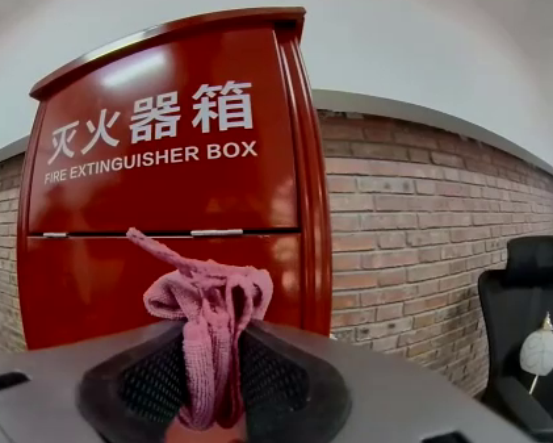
how far is it the pink cloth @ (204, 308) to the spot at pixel (137, 188)
Roughly is fine.
4 in
What's the range from the camera to the pink cloth @ (204, 308)? Roughly is fine.
3 in
How far away from the viewer does the spot at pixel (137, 188) sit? Roughly is fine.
5 in
Camera-to-spot at pixel (263, 222) range? Roughly is fine.
5 in
What's the camera's distance to the spot at pixel (53, 288)? Roughly is fine.
4 in
